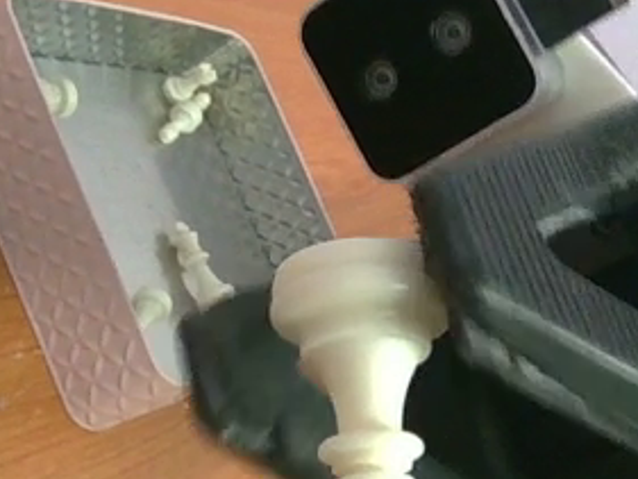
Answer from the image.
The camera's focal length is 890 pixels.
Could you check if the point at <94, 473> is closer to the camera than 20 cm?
Nope

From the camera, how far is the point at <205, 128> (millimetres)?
Roughly 504 mm from the viewpoint.

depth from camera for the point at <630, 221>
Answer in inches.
Estimated at 5.1 in.

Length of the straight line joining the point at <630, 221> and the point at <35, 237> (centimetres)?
About 26.2 cm, straight-line.

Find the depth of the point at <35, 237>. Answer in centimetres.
That's 34.3 cm.

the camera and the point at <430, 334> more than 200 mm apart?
Nope

